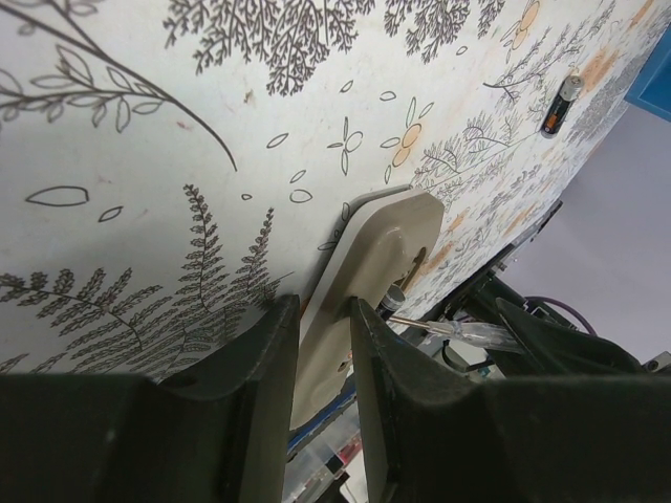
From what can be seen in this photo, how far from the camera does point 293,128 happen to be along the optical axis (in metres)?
0.091

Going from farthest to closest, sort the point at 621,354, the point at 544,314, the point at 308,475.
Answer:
1. the point at 308,475
2. the point at 544,314
3. the point at 621,354

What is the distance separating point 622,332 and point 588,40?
0.682 m

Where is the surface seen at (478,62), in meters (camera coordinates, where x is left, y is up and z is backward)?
(-0.050, 0.064, -0.135)

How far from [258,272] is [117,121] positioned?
0.066 metres

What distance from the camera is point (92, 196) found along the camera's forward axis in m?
0.066

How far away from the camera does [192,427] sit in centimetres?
4.3

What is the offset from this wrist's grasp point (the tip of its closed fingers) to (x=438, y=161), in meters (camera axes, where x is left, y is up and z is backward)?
(-0.047, 0.056, -0.018)

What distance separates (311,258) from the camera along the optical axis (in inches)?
5.53

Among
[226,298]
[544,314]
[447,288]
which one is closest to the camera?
[226,298]

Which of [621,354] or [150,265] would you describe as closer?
[150,265]

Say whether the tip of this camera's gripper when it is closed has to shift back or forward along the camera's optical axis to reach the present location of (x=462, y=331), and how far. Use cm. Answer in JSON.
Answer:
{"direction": "forward", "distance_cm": 5.8}

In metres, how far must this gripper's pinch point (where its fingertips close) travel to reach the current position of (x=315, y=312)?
0.005

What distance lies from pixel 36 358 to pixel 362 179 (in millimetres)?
96

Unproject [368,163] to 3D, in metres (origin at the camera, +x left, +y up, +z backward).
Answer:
(-0.013, 0.028, -0.126)

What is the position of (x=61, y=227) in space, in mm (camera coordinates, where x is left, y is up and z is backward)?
(43, 4, -66)

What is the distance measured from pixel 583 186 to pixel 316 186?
0.696 metres

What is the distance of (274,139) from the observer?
8.9 cm

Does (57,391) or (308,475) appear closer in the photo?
(57,391)

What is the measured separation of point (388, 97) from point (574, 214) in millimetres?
709

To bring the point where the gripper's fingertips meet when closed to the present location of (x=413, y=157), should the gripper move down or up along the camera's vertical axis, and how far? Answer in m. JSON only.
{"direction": "up", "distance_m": 0.053}

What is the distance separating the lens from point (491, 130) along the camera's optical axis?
0.620 feet

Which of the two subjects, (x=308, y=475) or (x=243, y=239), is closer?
(x=243, y=239)

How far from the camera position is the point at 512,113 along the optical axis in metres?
0.197

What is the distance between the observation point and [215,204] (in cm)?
8.9

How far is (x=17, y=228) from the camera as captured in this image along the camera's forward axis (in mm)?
61
